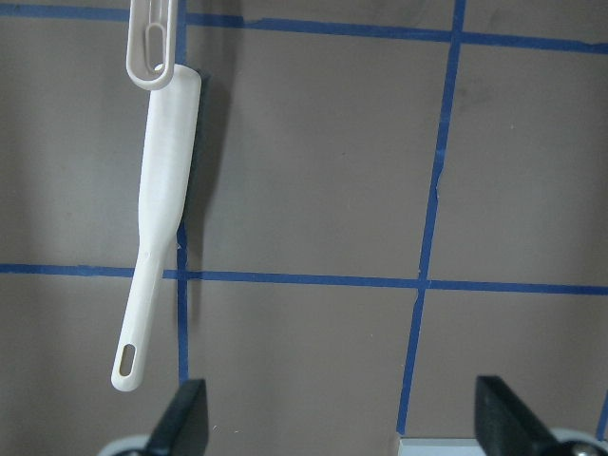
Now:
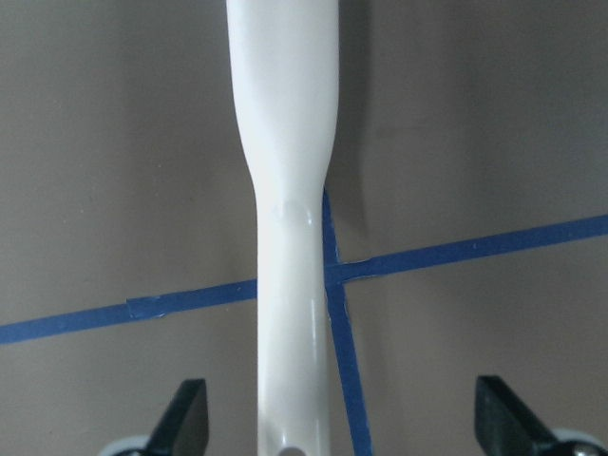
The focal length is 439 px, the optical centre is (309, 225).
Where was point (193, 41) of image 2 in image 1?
[133, 153]
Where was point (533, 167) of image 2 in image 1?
[286, 247]
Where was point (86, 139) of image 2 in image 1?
[72, 186]
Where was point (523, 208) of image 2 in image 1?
[279, 264]
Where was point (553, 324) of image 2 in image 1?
[284, 319]
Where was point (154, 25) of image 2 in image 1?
[115, 141]
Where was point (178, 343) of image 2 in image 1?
[100, 290]
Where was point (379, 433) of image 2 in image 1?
[192, 353]
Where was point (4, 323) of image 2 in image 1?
[13, 263]
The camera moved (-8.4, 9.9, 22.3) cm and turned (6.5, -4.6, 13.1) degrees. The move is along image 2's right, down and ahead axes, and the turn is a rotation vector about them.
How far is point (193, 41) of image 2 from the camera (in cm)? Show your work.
Match in image 1: (133, 153)
Lens distortion: small
Corrected for the turn = (133, 153) rotated by (-6.5, 4.6, -13.1) degrees = (168, 241)
Disparity in y = 241 - 41 = 200 px
Pixels from centre = 241 - 225 = 16 px
Depth = (focal length · move down - pixels from centre · move ahead) / disparity = (439 · 9.9 - 16 · 22.3) / 200 = (4346.1 - 356.8) / 200 = 3989.3 / 200 = 19.9 cm
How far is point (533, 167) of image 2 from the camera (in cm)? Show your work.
Match in image 1: (286, 247)
Lens distortion: small
Corrected for the turn = (286, 247) rotated by (-6.5, 4.6, -13.1) degrees = (332, 298)
Disparity in x = 332 - 533 = -201 px
Pixels from centre = 332 - 309 = 23 px
Depth = (focal length · move right - pixels from centre · move ahead) / disparity = (439 · (-8.4) - 23 · 22.3) / (-201) = (-3687.6 - 512.9) / (-201) = -4200.5 / (-201) = 20.9 cm
